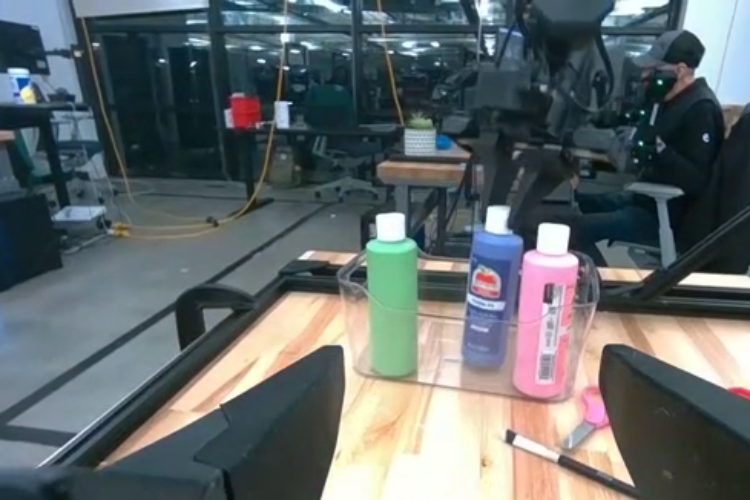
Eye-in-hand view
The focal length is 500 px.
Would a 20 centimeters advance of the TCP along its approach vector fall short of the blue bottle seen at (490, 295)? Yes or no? Yes
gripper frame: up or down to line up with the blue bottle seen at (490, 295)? It's down.
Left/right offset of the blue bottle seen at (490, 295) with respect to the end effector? Just about 4.2 centimeters right.
